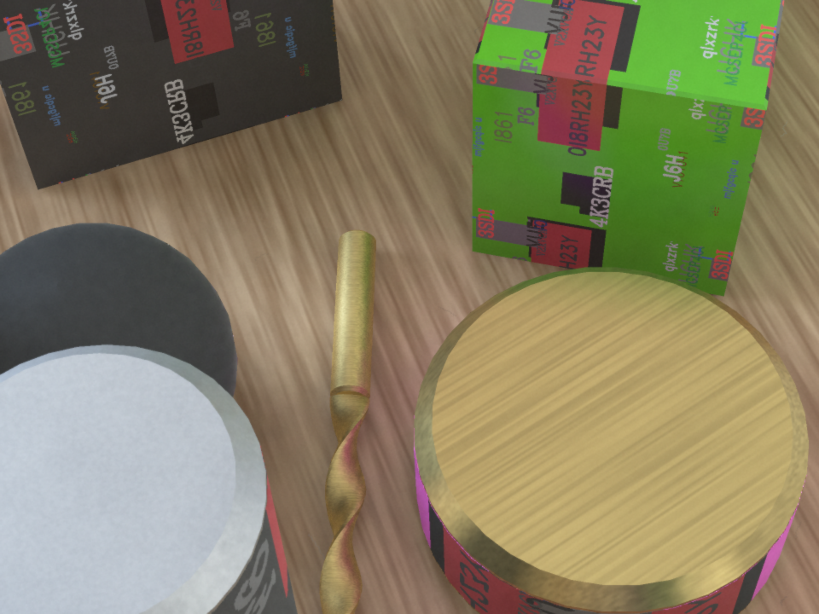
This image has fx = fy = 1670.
<question>Depth of the can at (607, 449) from the viewer? Use a full sentence.</question>
<answer>The camera is separated from the can at (607, 449) by 0.355 metres.</answer>
<question>I want to know how far the spot at (561, 317) is from the camera. Use a full sentence.</question>
<answer>The estimated depth of the spot at (561, 317) from the camera is 0.373 metres.</answer>
<question>How much is the distance from the spot at (386, 22) to the can at (607, 449)? Use a full sentence.</question>
<answer>Going straight from the spot at (386, 22) to the can at (607, 449) covers 0.167 metres.</answer>
<question>Which is farther out, the spot at (234, 607) or the spot at (470, 152)? Use a full sentence.</question>
<answer>Checking the spot at (234, 607) against the spot at (470, 152), the farther from the camera turns out to be the spot at (470, 152).</answer>
<question>Find the distance between the spot at (60, 309) and the spot at (466, 460). Use a full sentence.</question>
<answer>The real-world distance between the spot at (60, 309) and the spot at (466, 460) is approximately 0.090 metres.</answer>
<question>Give the depth of the spot at (572, 204) relative to the camera. Use a full sentence.</question>
<answer>The spot at (572, 204) lies at roughly 0.399 metres from the camera.</answer>
<question>What depth does the camera see the spot at (60, 309) at? Use a full sentence.</question>
<answer>From the lens, the spot at (60, 309) is about 0.344 metres away.</answer>
<question>What's farther from the viewpoint: the spot at (466, 460) or the spot at (386, 22)? Use a full sentence.</question>
<answer>Depth comparison of the spot at (466, 460) and the spot at (386, 22): the farther is the spot at (386, 22).</answer>
